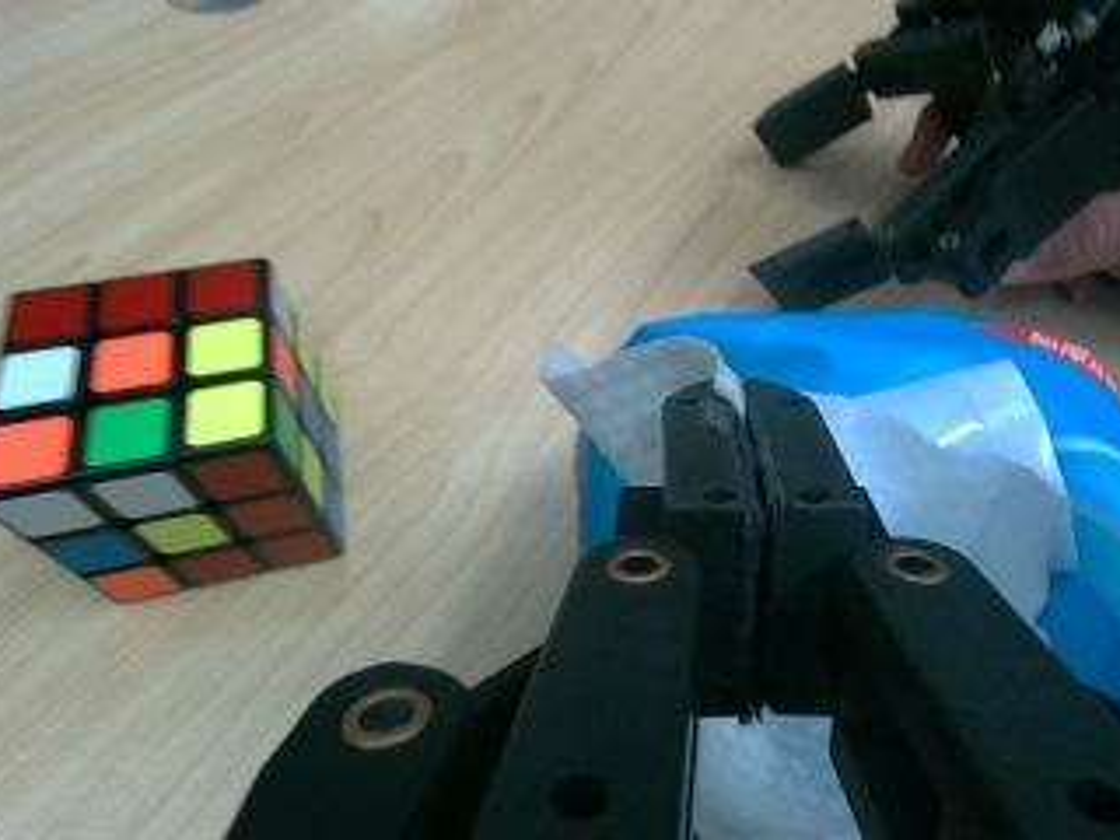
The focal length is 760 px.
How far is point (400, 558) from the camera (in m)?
0.203
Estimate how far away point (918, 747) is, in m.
0.058
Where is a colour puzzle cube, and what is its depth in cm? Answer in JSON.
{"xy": [159, 463], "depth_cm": 15.2}
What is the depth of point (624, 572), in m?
0.074
